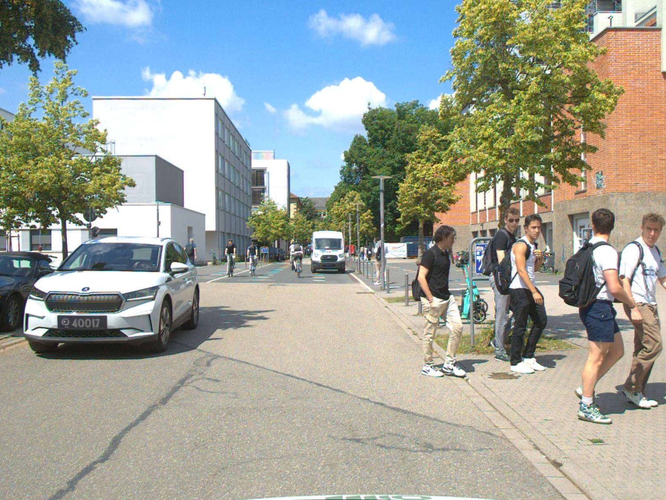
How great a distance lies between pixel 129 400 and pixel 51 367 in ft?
7.76

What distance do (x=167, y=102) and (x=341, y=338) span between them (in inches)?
2403

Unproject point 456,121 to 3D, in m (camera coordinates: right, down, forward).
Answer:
(2.12, -2.11, 11.57)

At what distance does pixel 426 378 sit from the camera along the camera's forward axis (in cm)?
790

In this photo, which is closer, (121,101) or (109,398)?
(109,398)

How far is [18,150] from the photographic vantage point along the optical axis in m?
29.4

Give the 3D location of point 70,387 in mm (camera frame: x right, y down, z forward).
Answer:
(-2877, 1434, 7424)

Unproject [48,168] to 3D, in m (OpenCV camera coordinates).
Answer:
(-11.97, -3.24, 28.42)

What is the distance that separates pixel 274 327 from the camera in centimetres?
1281

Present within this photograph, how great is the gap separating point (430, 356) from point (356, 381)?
975 mm

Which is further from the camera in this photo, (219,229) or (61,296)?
(219,229)

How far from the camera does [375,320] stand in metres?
14.1

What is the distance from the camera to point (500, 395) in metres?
7.14

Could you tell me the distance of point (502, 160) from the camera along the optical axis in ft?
30.4

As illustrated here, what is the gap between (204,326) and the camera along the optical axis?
13.0 meters

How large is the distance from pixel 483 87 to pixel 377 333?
449cm

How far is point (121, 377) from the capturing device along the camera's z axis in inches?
311

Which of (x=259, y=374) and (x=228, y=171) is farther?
(x=228, y=171)

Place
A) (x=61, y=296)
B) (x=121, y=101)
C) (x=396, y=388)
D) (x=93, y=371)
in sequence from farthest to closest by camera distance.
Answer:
1. (x=121, y=101)
2. (x=61, y=296)
3. (x=93, y=371)
4. (x=396, y=388)

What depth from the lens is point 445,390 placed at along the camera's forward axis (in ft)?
23.8

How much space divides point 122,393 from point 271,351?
10.5ft

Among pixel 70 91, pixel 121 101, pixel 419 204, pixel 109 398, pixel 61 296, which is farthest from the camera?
pixel 121 101

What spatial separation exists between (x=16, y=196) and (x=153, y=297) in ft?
69.8
